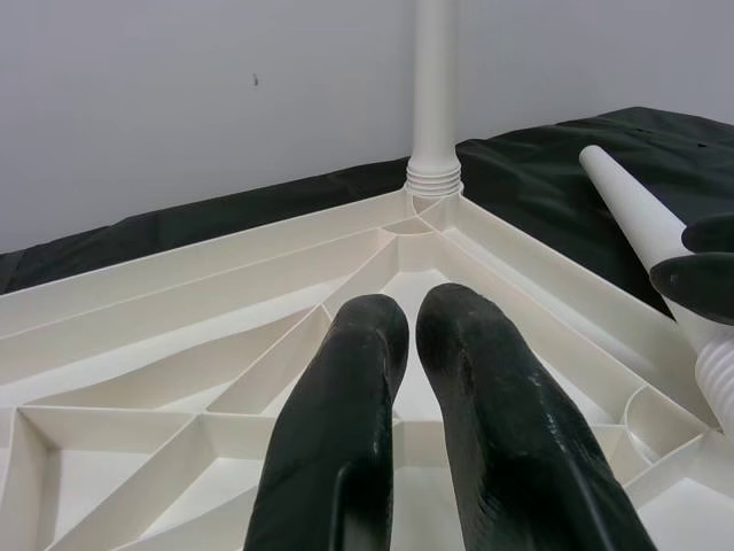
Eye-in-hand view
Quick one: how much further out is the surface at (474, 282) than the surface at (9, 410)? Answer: 7.9 centimeters
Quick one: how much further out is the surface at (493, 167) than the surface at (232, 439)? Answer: 31.4 centimeters
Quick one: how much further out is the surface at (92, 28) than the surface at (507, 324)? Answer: 37.9 centimeters
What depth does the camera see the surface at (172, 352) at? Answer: 30.6 centimeters
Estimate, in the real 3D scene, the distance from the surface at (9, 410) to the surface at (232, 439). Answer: 13.9 centimeters
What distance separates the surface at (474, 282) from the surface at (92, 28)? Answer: 44.8 centimeters
